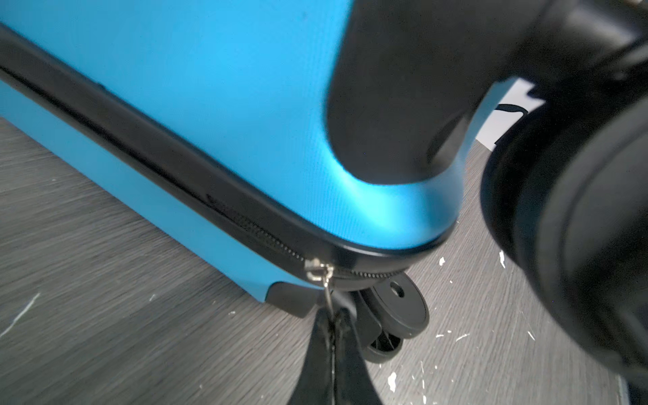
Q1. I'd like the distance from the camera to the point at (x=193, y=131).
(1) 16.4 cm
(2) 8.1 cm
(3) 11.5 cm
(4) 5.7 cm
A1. (2)

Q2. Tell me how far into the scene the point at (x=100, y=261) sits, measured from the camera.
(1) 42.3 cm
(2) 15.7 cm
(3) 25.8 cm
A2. (2)

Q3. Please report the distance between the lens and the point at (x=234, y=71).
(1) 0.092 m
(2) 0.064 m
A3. (2)

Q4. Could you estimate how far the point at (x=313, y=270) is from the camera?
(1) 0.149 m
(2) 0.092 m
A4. (2)

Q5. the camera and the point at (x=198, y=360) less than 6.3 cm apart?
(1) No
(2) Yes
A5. (1)

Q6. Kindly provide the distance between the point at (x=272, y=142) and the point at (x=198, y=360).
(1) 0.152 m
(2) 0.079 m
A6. (1)

